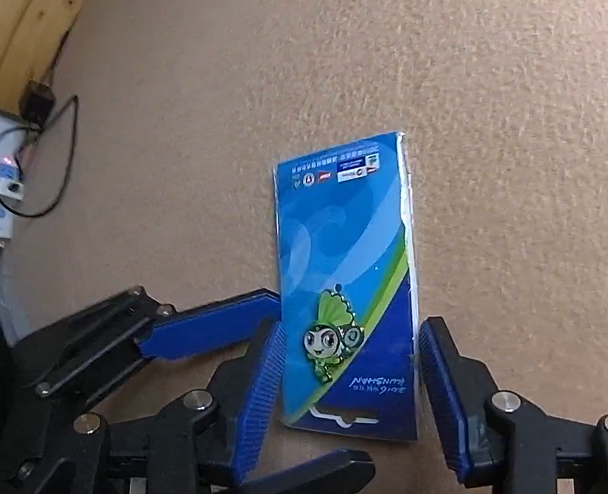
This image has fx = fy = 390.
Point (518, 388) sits 103 mm from the camera.
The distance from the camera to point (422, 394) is 121 mm.
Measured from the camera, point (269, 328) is 115 mm away.
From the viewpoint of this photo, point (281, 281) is 151 mm away.
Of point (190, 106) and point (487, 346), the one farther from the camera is point (190, 106).
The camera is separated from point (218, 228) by 184 mm.
